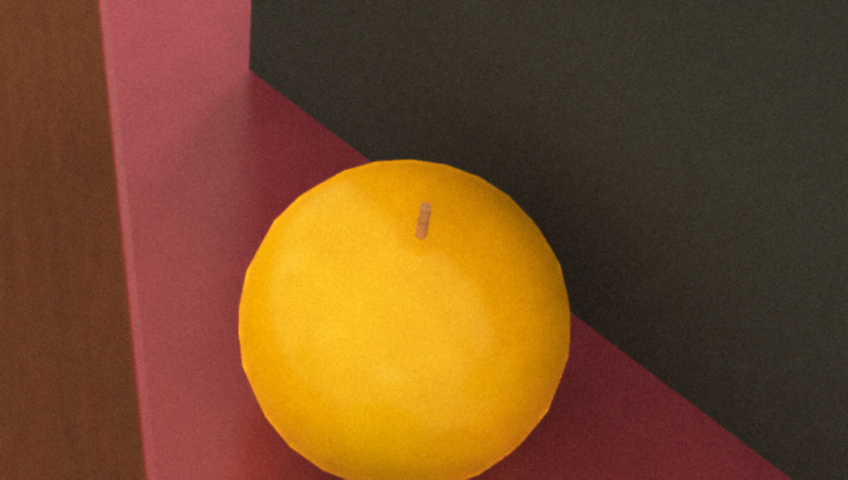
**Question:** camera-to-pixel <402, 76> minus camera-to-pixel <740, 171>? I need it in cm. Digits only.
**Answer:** 7

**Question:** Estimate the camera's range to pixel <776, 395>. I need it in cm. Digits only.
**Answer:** 40

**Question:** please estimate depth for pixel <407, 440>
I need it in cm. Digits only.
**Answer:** 36

